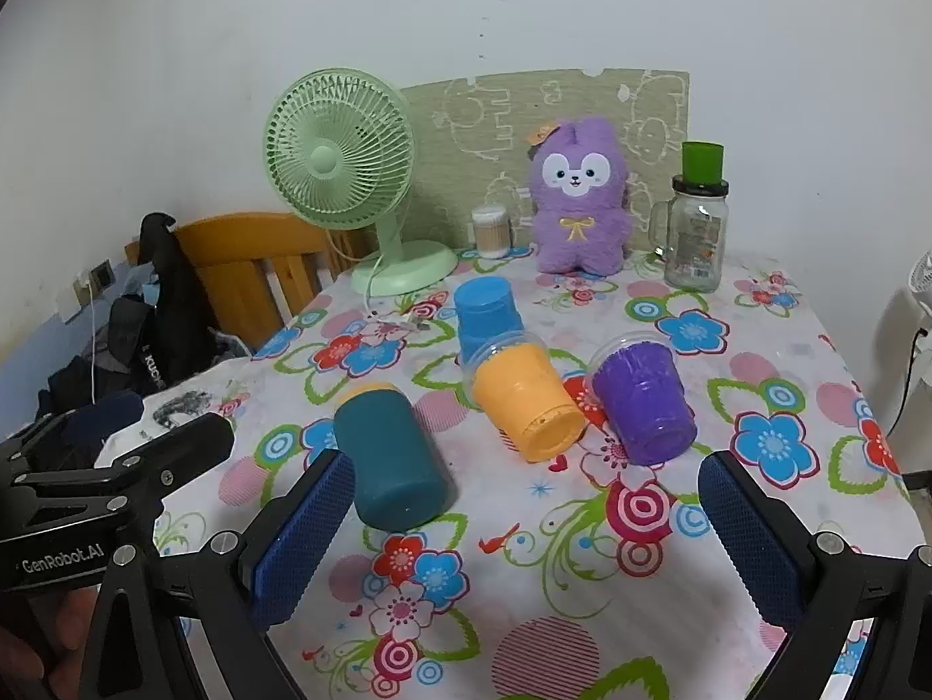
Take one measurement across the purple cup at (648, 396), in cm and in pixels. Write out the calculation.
True span ≈ 6.2 cm
Endpoints: (605, 416), (682, 381)
Span in pixels = √((682 - 605)² + (416 - 381)²) = 85 px
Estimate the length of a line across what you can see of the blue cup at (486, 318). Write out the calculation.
True span ≈ 5.5 cm
Endpoints: (458, 328), (517, 309)
Span in pixels = √((517 - 458)² + (328 - 309)²) = 62 px
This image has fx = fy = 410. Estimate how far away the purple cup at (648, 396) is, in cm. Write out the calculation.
Distance from the camera = focal length · true span / span in pixels = 410 · 6.2 / 85 = 29.9 cm
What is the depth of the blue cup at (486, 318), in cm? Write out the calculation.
Distance from the camera = focal length · true span / span in pixels = 410 · 5.5 / 62 = 36.4 cm
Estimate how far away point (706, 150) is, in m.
0.41
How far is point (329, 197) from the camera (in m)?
0.45
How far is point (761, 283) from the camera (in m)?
0.51
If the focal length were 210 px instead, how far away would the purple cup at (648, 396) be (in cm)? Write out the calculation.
Distance from the camera = focal length · true span / span in pixels = 210 · 6.2 / 85 = 15.3 cm
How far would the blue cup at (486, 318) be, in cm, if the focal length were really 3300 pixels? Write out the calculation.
Distance from the camera = focal length · true span / span in pixels = 3300 · 5.5 / 62 = 292.7 cm
